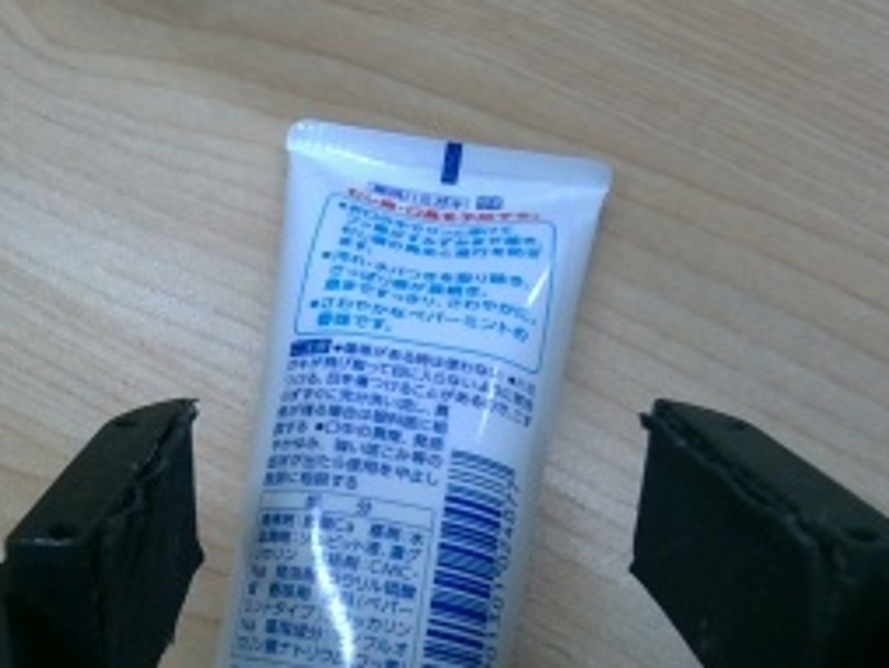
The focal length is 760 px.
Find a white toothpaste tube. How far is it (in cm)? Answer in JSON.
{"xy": [400, 456], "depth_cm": 11.1}
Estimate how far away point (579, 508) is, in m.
0.135
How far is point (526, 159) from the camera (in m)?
0.142
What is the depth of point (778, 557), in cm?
7.0
